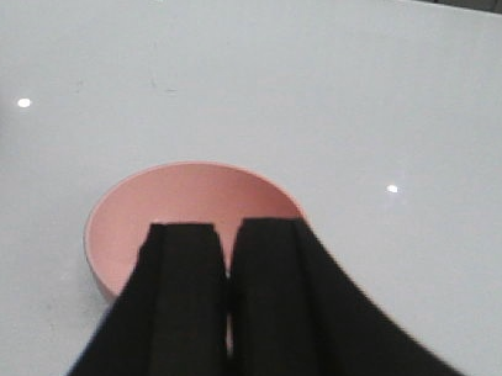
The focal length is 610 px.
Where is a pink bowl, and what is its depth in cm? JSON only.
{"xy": [218, 195], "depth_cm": 42.8}
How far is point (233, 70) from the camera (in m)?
0.668
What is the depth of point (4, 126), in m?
0.548
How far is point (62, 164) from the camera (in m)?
0.506
